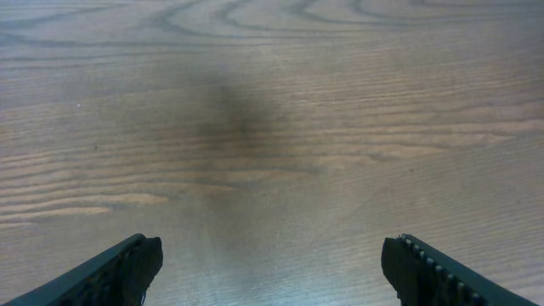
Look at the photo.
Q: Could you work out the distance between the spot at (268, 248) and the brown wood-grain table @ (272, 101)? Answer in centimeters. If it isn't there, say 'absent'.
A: 17.8
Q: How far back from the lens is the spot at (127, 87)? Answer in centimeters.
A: 34.5
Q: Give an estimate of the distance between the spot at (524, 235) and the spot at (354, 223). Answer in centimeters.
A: 20.6
